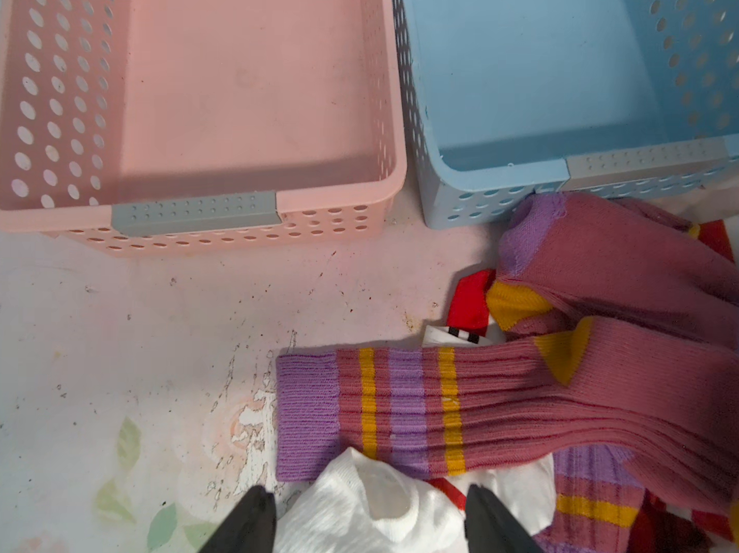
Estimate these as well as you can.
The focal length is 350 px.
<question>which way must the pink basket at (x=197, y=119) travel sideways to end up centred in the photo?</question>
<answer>right</answer>
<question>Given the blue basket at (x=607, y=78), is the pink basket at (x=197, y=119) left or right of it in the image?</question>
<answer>left</answer>
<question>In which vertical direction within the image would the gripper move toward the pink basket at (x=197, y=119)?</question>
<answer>up</answer>
